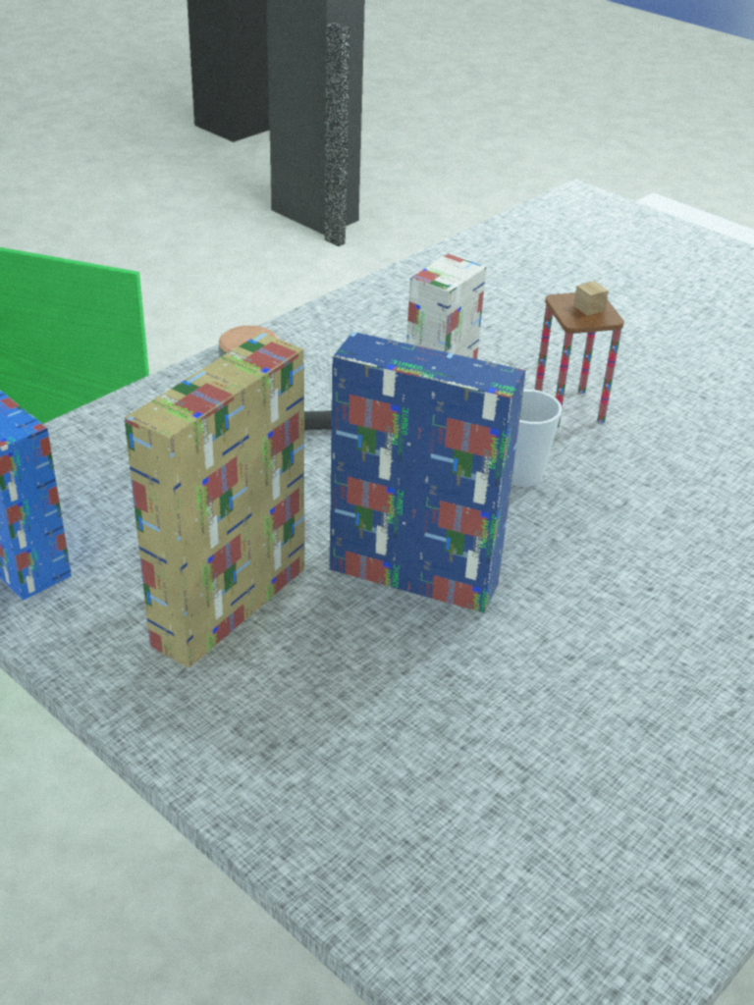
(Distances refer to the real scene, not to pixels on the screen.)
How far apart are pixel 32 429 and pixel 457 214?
296.1 cm

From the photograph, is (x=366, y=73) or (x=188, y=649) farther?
(x=366, y=73)

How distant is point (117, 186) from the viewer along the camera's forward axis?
4066 mm

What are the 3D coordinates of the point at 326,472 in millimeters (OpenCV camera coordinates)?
(-64, -38, 1524)

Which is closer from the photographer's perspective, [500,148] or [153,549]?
[153,549]

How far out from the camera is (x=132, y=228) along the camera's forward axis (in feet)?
12.55

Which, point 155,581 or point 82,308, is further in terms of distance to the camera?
point 82,308

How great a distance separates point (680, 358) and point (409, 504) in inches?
26.65

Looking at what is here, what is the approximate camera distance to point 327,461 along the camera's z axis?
154.2 cm

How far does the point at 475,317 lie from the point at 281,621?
0.58 m

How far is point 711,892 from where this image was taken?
3.477 ft

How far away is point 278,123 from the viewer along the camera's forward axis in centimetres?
374.8

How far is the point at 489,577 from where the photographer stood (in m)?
1.30

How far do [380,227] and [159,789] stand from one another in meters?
3.00

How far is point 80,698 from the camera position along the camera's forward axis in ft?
3.98

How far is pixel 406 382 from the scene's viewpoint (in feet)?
3.90

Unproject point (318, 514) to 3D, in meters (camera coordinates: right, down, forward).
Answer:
(-0.070, 0.015, 1.456)
